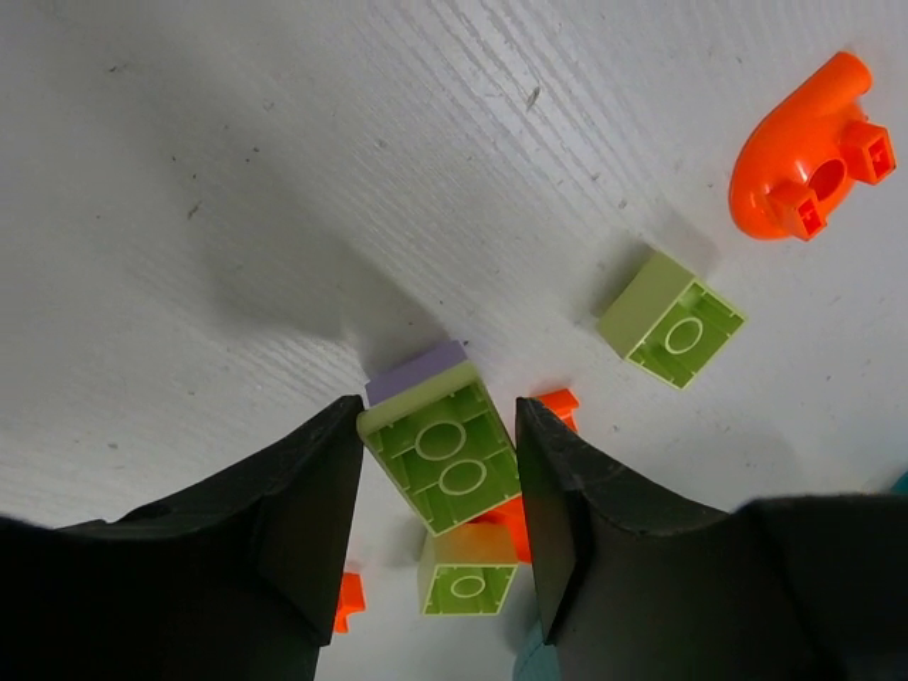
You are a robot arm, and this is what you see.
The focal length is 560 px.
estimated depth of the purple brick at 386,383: 16.7 cm
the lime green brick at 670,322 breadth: 3.6 cm
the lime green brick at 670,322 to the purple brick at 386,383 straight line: 8.7 cm
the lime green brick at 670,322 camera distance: 16.7 cm
